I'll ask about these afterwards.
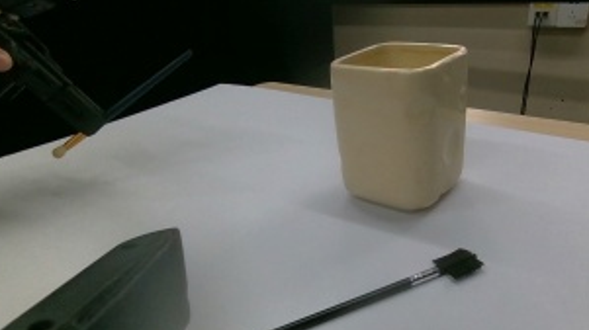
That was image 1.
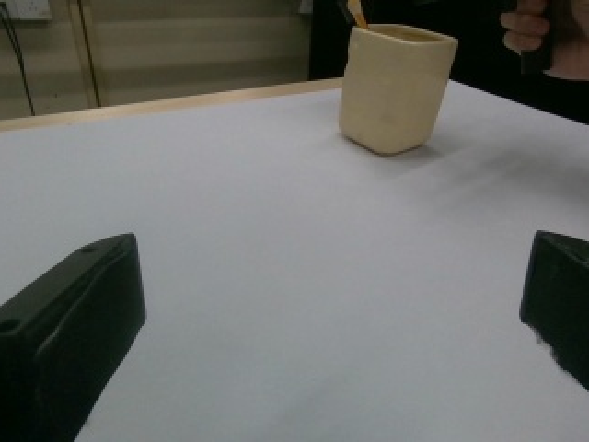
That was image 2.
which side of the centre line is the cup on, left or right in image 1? Right.
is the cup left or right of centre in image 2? Right.
